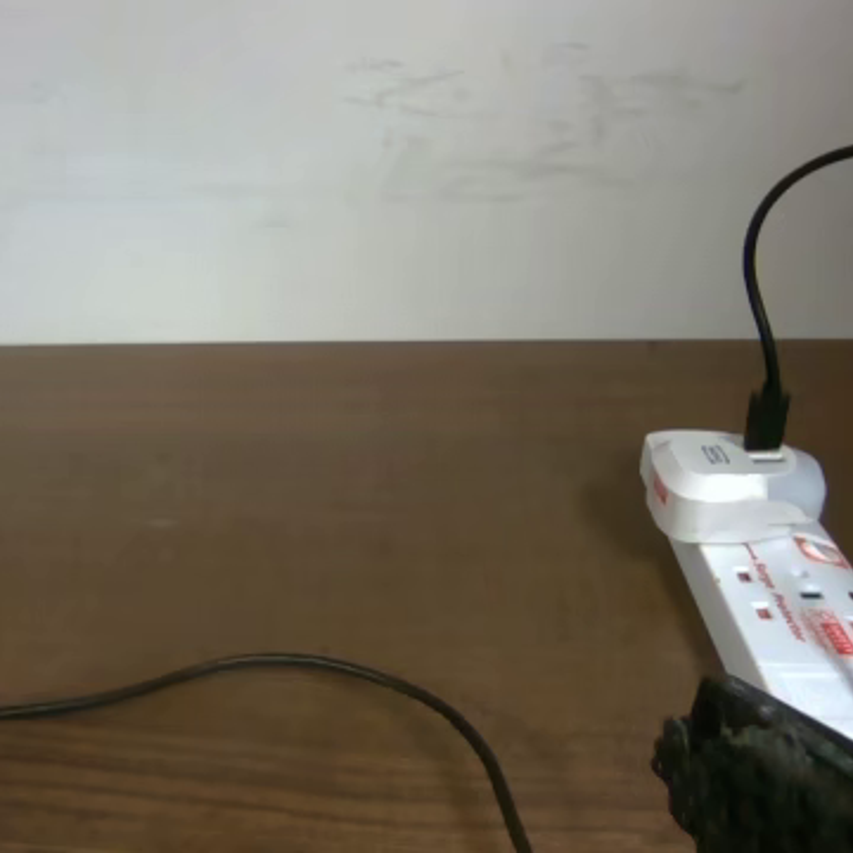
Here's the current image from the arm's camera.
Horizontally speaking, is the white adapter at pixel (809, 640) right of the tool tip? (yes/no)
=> Yes.
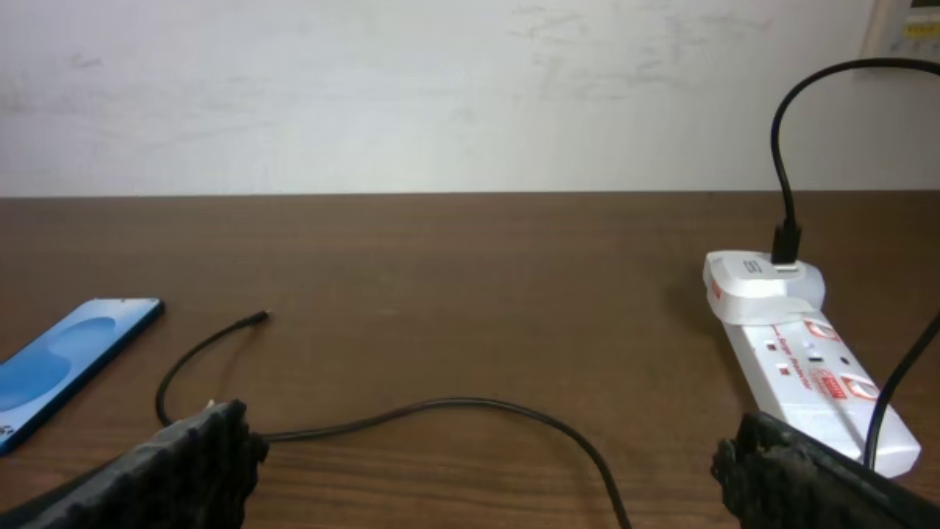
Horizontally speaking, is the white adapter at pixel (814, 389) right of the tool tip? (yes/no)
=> Yes.
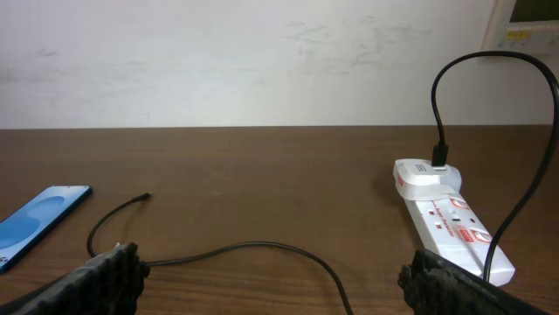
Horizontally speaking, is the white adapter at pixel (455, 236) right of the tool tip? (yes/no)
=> Yes.
